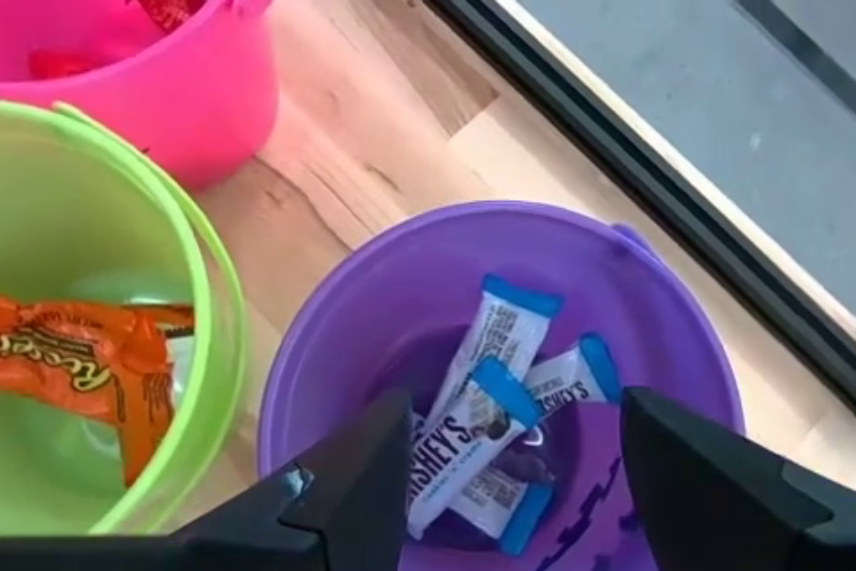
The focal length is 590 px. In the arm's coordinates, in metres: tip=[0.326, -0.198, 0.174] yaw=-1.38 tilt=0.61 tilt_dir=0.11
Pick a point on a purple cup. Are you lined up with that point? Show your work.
Purple cup: at (624, 332)
Spot straight below the gripper: (481, 447)
Error right in the picture ≈ 0.052 m
Error up in the picture ≈ 0.043 m
Picture right, in the arm's axes = (cos(yaw), sin(yaw)) = (cos(-1.38), sin(-1.38)) = (0.190, -0.982)
Picture up, in the arm's axes = (-sin(yaw), cos(yaw)) = (0.982, 0.190)
Move = error right × picture right + error up × picture up = 0.052 × (0.190, -0.982) + 0.043 × (0.982, 0.190) = (0.052, -0.043) m
Target = tip + move = (0.326, -0.198) + (0.052, -0.043) = (0.378, -0.241) m
Distance to move = √(0.052² + (-0.043)²) = 0.067 m
Lined up (within 0.02 m)? 0.067 ≥ 0.02, so no
